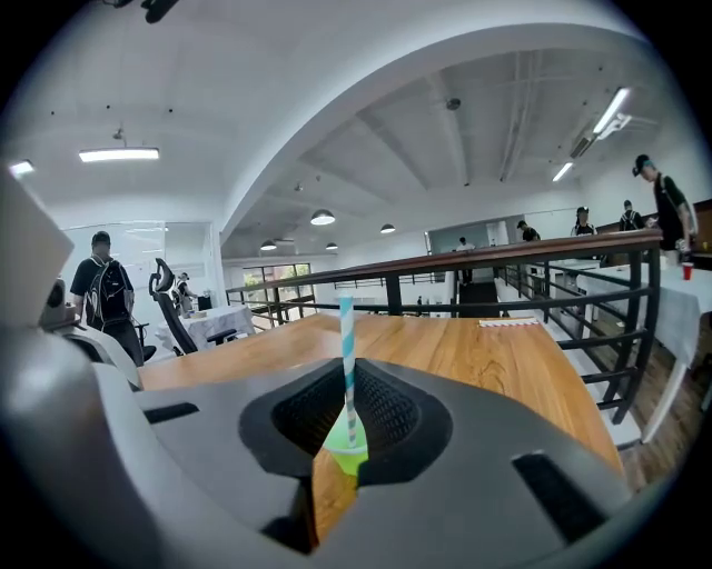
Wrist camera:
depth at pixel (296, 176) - 3.70m
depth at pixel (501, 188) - 4.26m
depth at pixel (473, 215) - 5.07m
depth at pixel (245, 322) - 1.56m
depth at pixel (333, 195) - 5.07m
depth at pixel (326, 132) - 1.15m
